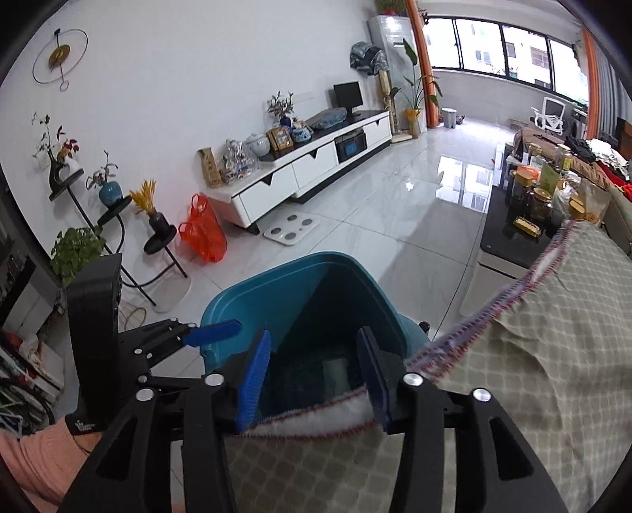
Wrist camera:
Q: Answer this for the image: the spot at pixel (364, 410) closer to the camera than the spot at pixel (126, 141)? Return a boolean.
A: true
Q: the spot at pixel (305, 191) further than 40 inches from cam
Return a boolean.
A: true
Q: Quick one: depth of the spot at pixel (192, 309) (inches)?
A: around 46.9 inches
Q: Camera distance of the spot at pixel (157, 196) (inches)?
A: around 47.2 inches
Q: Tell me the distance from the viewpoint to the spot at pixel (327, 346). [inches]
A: around 14.9 inches
